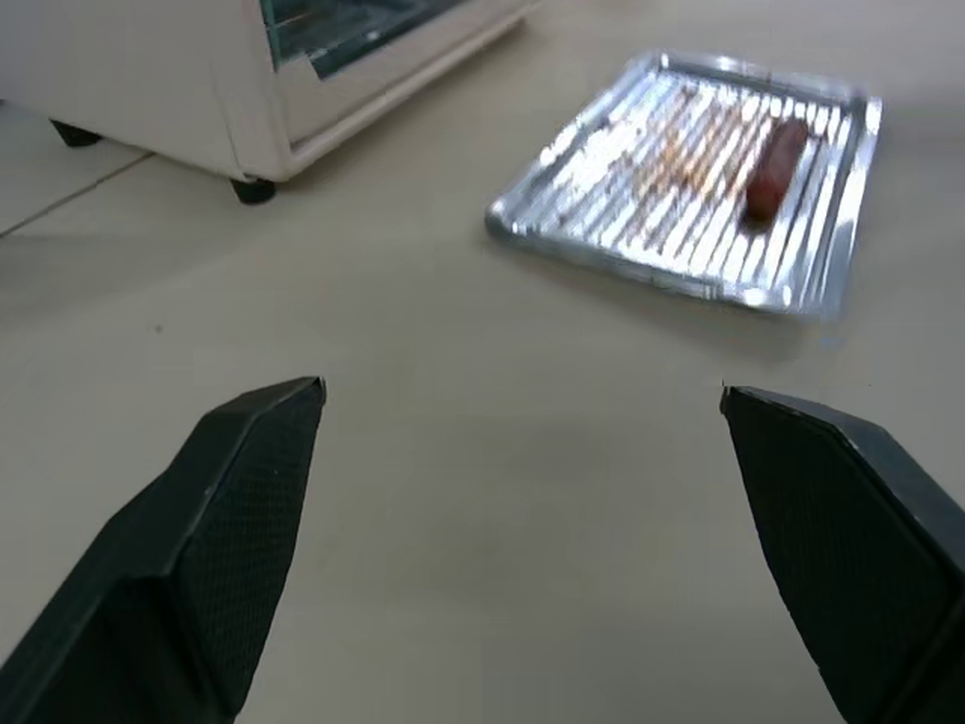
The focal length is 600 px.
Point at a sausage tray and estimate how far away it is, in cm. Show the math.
Location: (635, 195)
Edge pixels: (553, 142), (859, 209)
Size in pixels = √((859 − 553)² + (209 − 142)²) = 313 px
True size ≈ 14.6 cm
Depth = focal length × true size / size in pixels = 600 × 14.6 / 313 = 28.0 cm
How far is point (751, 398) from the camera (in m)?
0.092
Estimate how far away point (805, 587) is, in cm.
7.5
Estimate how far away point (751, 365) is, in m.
0.205
